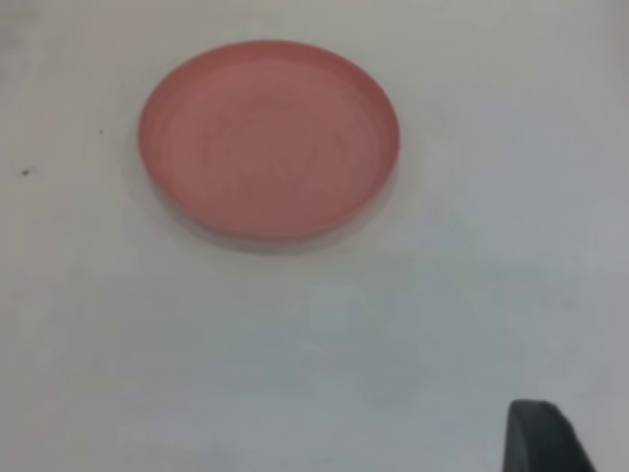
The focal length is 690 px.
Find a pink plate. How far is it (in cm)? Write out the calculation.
Position in the image: (269, 137)
Edges: (139, 140), (399, 140)
Apparent span = 399 - 139 = 260 px
True span ≈ 20.6 cm
Depth = focal length * true span / apparent span = 690 * 20.6 / 260 = 54.7 cm
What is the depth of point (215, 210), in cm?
52.1
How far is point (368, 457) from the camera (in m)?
0.43
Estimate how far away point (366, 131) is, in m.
0.57
